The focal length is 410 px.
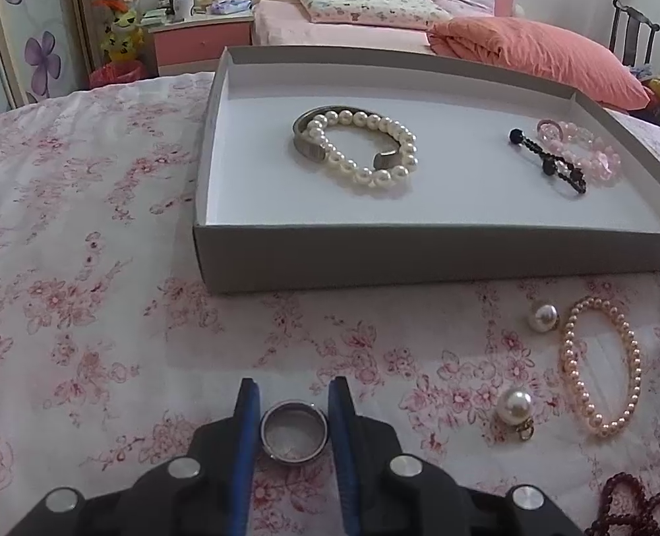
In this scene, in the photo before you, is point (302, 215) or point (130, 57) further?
point (130, 57)

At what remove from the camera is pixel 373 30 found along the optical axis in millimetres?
1466

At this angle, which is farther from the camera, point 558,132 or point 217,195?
point 558,132

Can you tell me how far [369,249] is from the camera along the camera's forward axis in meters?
0.143

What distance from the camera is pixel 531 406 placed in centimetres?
13.4

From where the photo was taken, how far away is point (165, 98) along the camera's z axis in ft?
0.898

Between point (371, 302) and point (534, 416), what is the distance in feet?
0.257

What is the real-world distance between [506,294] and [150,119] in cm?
24.8

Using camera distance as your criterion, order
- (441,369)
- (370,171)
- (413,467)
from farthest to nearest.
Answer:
1. (370,171)
2. (441,369)
3. (413,467)

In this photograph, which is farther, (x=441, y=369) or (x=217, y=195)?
(x=217, y=195)

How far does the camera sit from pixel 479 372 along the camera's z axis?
0.141 m

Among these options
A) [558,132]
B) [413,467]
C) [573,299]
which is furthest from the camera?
[558,132]

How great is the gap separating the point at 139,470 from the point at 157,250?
0.096m

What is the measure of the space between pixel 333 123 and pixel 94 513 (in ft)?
0.785

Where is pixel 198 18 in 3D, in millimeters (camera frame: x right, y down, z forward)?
(-556, -1124, 1491)

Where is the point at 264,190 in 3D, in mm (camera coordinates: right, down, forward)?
(-32, -39, 198)

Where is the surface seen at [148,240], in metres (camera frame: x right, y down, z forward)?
(-0.082, -0.013, 0.171)

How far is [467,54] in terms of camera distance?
3.848ft

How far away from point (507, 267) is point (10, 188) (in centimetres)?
28.2

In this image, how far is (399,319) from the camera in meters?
0.155

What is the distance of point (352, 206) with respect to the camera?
7.71 inches

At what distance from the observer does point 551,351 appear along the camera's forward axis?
15.1cm

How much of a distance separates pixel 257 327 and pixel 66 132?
22.6 cm
